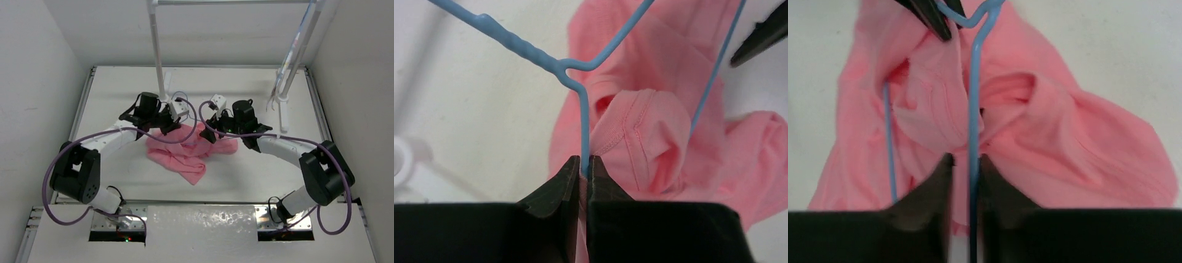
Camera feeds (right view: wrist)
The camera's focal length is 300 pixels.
measured fingertip distance to the t-shirt located at (1087, 150) - 11.4 cm
